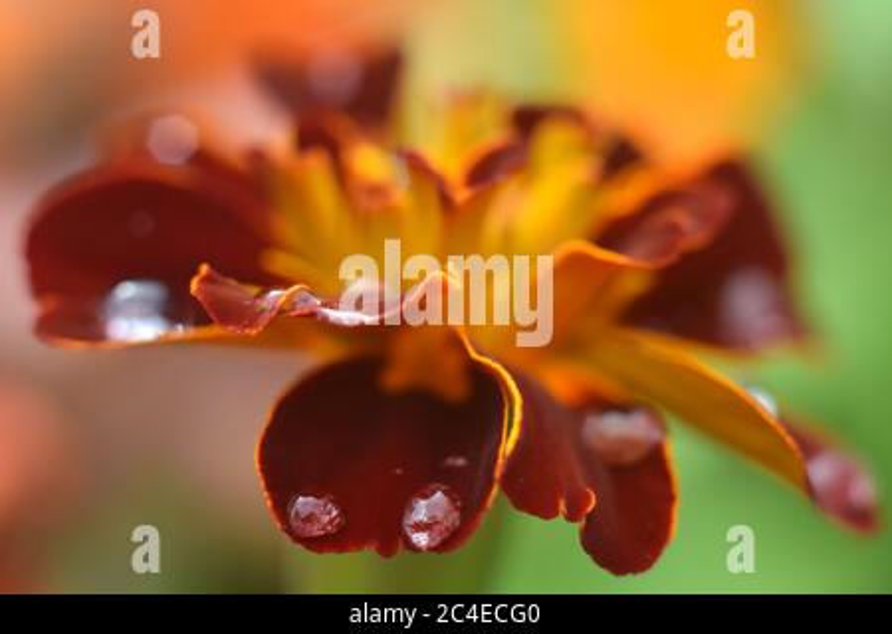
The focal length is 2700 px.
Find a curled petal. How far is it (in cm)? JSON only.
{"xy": [383, 460], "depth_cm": 13.3}
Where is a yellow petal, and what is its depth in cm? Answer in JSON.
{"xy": [696, 397], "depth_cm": 13.9}
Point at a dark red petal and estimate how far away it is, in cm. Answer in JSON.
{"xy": [139, 246], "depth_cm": 14.5}
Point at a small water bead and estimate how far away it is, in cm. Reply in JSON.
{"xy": [621, 434], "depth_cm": 14.1}
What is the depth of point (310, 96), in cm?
16.5
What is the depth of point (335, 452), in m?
0.133
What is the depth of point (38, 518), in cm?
16.6
